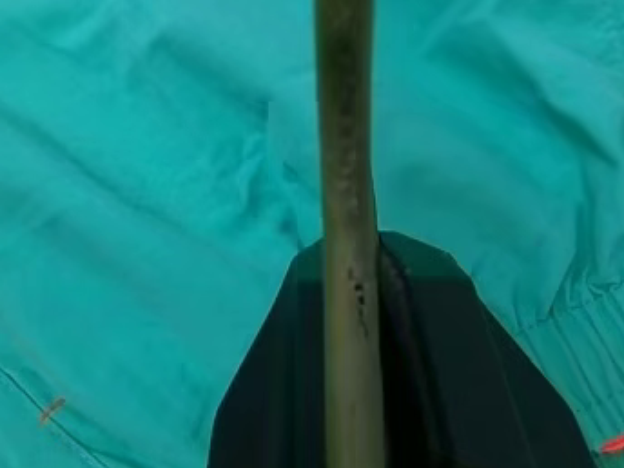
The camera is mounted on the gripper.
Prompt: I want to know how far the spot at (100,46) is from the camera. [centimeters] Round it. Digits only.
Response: 15

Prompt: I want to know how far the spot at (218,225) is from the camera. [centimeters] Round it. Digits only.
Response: 15

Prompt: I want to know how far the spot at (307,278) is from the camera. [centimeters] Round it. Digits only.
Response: 8

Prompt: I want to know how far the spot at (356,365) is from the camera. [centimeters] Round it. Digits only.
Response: 7

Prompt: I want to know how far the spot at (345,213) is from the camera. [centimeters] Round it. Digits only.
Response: 8

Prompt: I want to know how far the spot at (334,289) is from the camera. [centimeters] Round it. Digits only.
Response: 7

